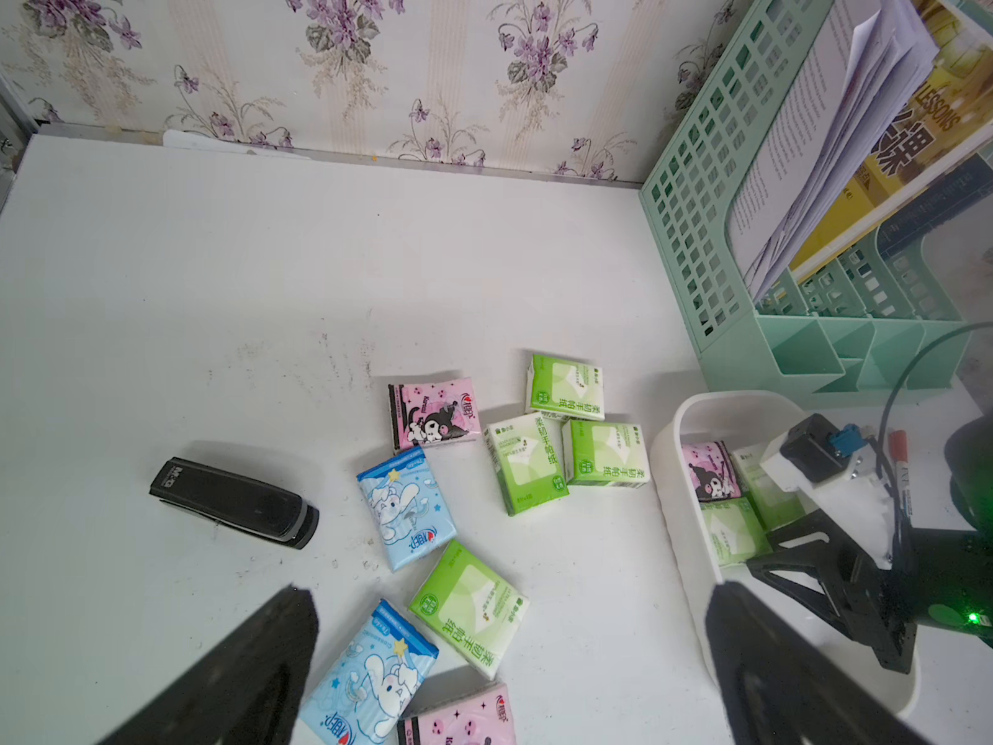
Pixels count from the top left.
Along the tool's pointing axis, how far past the tip is the black stapler at (236, 503)? I need it in inches. Tell me briefly. -> 5.9 in forward.
Should the end effector go left or right so it's aligned with the black stapler at (236, 503)? Tell me briefly. -> Left.
